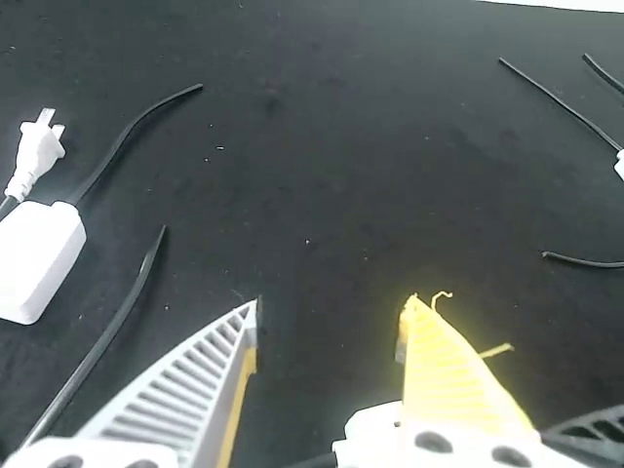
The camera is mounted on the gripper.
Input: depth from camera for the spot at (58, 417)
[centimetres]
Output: The camera is 16.7 centimetres from the spot at (58, 417).
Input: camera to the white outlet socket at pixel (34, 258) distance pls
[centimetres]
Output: About 18.2 centimetres.
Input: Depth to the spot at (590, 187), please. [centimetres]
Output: Roughly 30.3 centimetres from the viewpoint.
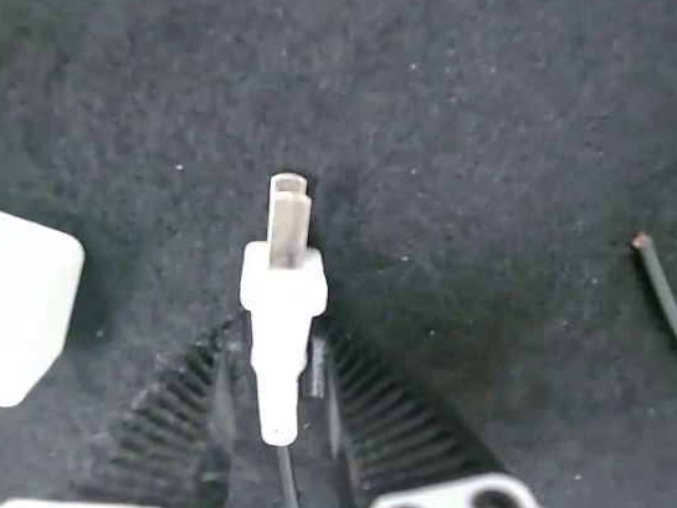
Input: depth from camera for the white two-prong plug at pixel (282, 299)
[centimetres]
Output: The camera is 10.3 centimetres from the white two-prong plug at pixel (282, 299).
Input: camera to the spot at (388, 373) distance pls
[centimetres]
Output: About 10.8 centimetres.
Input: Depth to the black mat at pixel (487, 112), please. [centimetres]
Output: Roughly 10.1 centimetres from the viewpoint.
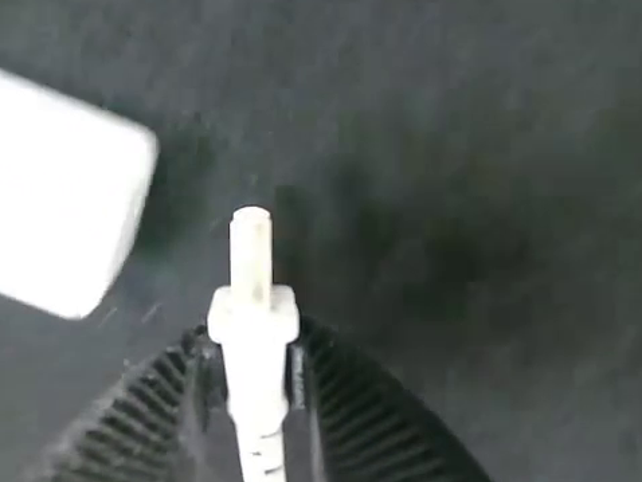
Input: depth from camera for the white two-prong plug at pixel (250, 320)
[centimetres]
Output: The camera is 11.6 centimetres from the white two-prong plug at pixel (250, 320).
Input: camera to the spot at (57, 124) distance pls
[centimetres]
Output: About 10.4 centimetres.
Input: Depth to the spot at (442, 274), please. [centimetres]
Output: Roughly 12.4 centimetres from the viewpoint.
